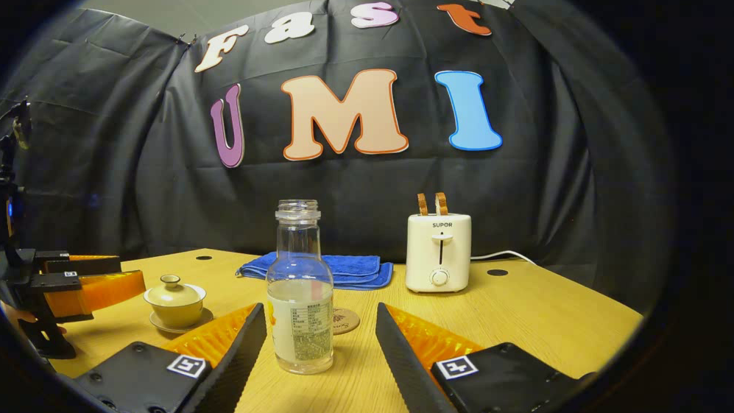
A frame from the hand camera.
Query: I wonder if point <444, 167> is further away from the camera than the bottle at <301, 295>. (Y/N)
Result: Y
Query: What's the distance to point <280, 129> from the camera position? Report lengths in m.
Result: 0.692 m
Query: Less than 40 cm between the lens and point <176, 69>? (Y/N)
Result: N
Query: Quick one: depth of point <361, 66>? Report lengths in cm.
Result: 64.1 cm
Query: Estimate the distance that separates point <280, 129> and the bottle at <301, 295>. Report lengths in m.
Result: 0.683 m
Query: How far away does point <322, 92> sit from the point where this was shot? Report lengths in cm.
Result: 66.3 cm
